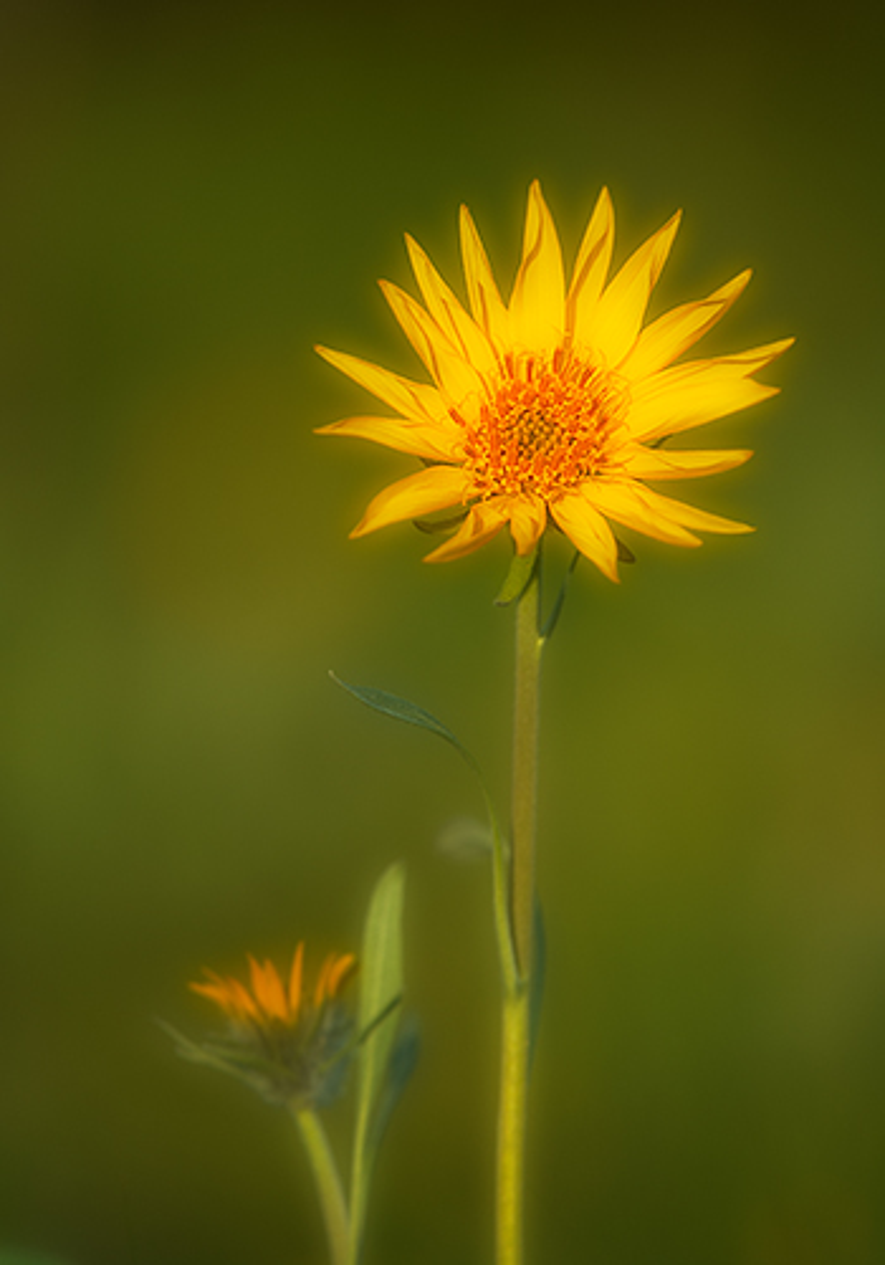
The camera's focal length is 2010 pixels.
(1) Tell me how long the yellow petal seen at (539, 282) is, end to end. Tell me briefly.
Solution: Looks like 2.7 cm.
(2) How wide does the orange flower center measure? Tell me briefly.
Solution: The orange flower center: about 2.8 cm.
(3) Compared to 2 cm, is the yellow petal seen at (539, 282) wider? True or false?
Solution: false
